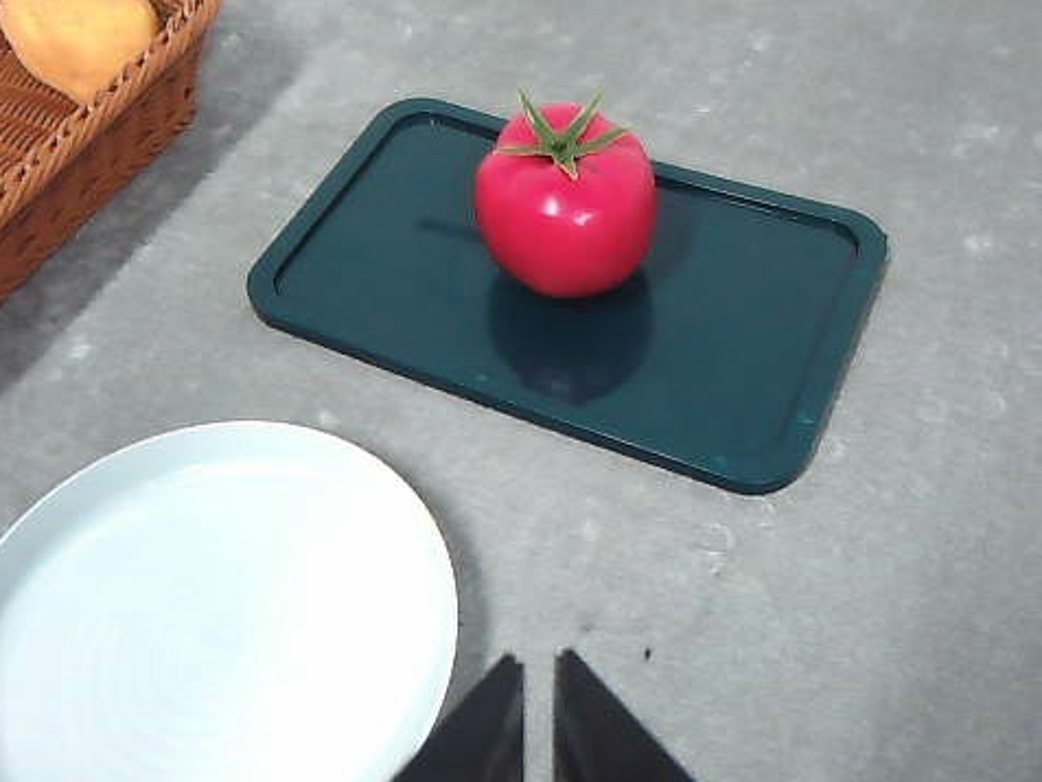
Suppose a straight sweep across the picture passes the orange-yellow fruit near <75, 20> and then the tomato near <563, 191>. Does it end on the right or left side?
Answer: right
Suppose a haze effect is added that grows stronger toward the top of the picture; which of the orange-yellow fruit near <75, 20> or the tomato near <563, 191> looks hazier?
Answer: the orange-yellow fruit
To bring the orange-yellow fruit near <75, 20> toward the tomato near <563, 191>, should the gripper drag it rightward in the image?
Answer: yes
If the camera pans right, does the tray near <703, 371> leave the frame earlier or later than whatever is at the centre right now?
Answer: later
